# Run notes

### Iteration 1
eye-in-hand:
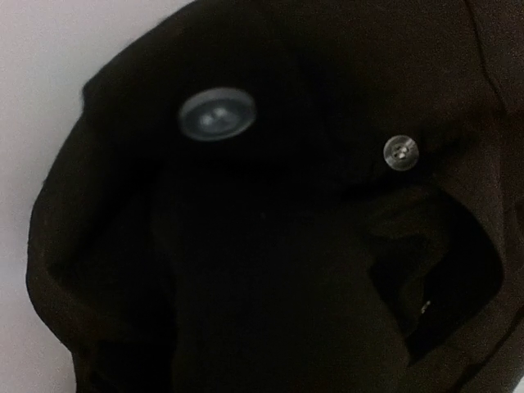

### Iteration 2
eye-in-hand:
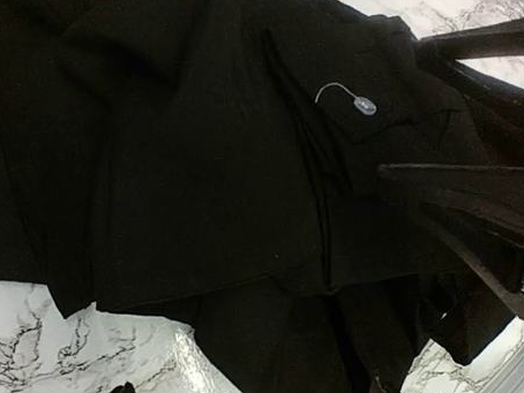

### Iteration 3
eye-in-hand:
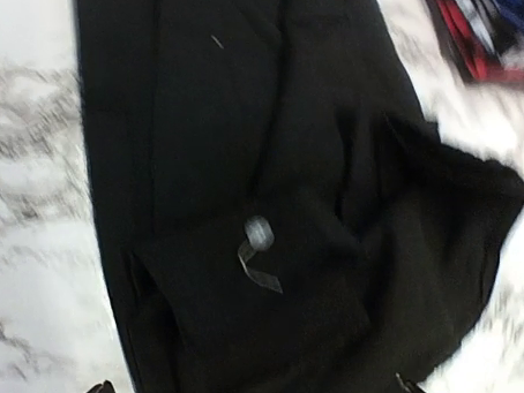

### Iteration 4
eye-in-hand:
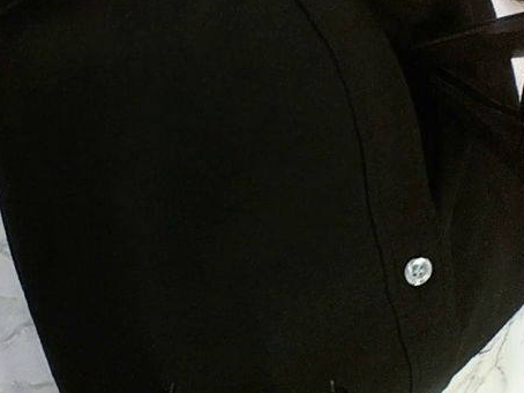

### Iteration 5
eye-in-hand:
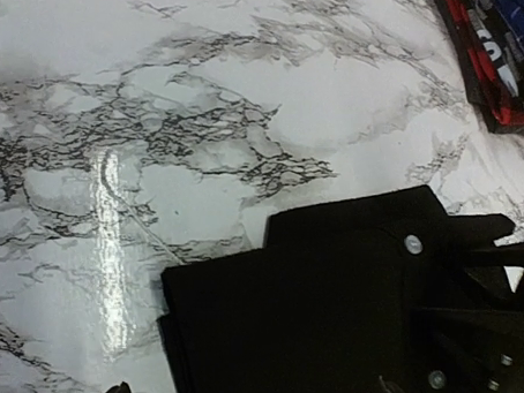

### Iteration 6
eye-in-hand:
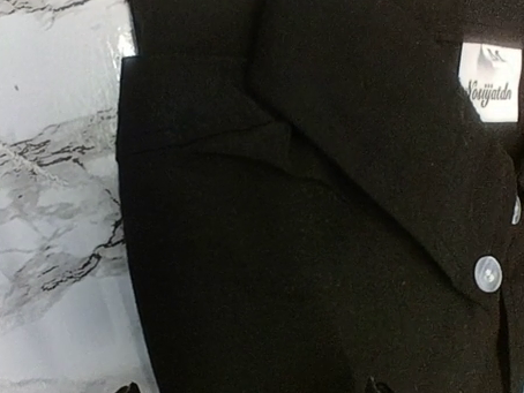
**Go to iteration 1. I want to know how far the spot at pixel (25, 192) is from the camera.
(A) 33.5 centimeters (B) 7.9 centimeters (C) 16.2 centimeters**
(B)

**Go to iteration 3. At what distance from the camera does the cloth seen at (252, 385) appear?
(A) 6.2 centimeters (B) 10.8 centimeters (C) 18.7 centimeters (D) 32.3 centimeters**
(C)

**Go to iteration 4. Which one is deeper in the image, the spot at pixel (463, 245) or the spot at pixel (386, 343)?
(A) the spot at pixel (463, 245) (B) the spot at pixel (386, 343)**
(A)

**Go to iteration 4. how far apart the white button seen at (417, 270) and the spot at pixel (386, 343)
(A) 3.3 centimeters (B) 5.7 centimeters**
(A)

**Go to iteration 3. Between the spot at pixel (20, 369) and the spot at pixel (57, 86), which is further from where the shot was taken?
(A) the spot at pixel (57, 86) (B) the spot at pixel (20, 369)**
(A)

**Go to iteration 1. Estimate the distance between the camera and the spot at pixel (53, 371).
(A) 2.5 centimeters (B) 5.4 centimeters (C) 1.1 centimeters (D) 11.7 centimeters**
(D)

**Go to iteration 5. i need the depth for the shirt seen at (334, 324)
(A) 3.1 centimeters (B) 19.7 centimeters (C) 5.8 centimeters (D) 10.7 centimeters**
(B)

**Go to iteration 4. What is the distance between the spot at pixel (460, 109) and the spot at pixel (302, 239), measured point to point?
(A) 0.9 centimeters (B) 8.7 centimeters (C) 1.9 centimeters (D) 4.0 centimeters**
(B)

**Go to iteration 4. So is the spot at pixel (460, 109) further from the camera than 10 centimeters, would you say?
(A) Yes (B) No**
(A)

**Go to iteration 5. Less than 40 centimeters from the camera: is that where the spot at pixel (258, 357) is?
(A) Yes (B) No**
(A)

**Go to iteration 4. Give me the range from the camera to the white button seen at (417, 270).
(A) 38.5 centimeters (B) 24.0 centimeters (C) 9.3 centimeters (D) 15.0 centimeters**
(D)

